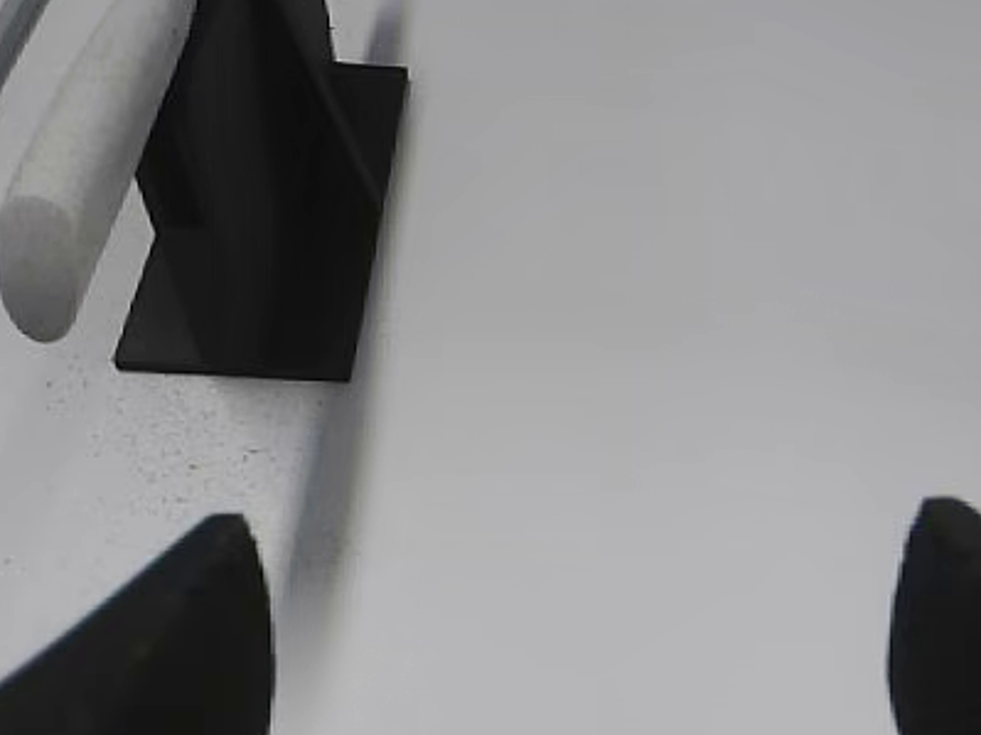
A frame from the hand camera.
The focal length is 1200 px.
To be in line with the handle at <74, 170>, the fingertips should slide 4.2 inches to the left.
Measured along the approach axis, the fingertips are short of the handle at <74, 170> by 6.1 inches.
